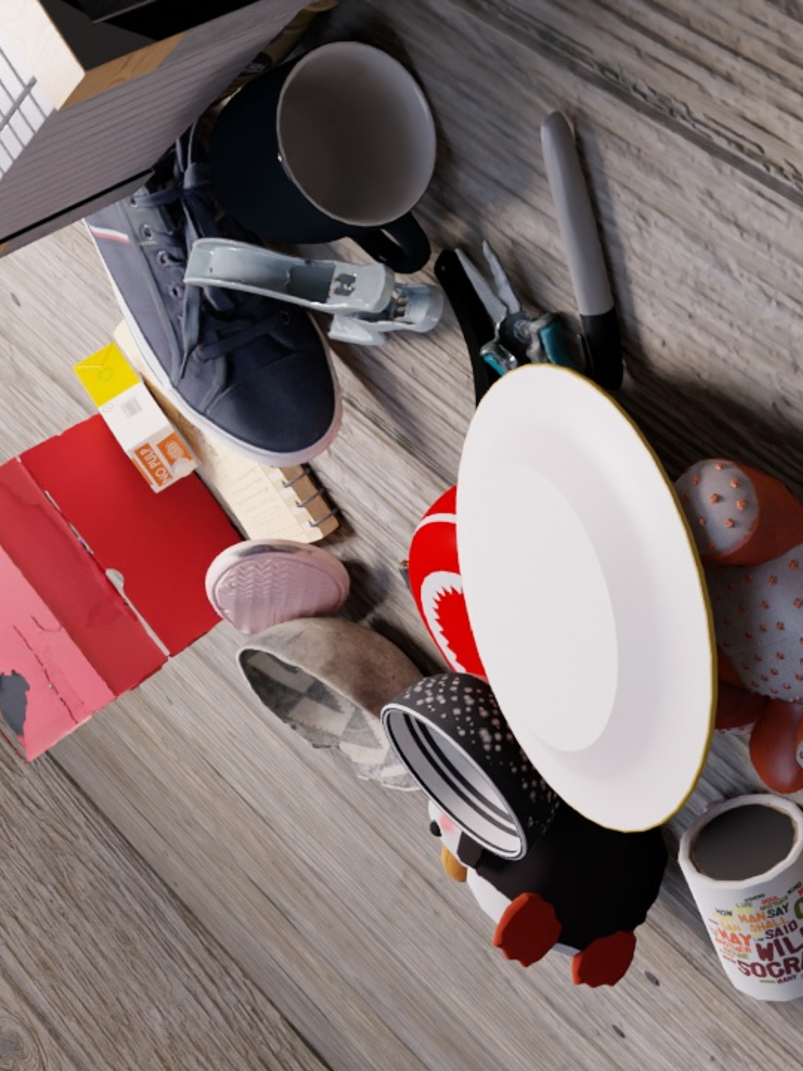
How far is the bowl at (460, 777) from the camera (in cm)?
81.8
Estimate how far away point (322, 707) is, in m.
1.034
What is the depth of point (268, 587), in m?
1.050
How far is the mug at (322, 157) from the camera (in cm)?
67.7
